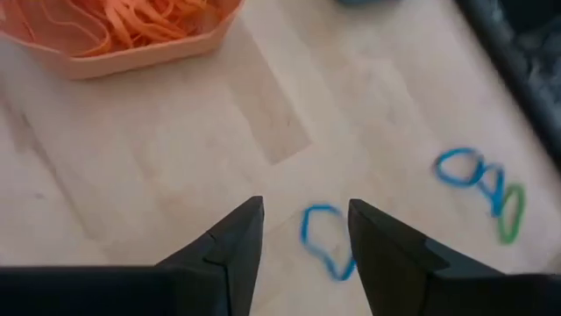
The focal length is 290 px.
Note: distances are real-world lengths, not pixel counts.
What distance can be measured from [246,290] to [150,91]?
0.20 meters

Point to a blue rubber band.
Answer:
[324,239]

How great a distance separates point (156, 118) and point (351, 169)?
17.8 centimetres

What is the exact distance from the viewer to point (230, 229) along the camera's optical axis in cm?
7.5

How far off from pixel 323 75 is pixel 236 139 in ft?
0.37

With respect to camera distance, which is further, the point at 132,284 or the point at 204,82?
the point at 204,82

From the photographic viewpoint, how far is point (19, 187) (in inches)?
7.30

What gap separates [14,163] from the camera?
18.7 cm

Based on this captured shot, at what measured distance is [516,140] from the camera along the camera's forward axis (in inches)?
14.23

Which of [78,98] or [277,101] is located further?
[277,101]

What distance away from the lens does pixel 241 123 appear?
0.808ft

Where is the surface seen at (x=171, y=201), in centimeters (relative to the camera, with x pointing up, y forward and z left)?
(-3.1, 21.4, 8.3)

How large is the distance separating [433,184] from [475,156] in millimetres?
79

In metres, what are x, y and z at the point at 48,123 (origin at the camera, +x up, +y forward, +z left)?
(0.026, 0.199, 0.165)

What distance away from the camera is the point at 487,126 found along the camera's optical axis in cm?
34.9

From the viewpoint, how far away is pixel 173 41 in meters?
0.20

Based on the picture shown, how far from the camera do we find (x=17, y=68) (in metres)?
0.20
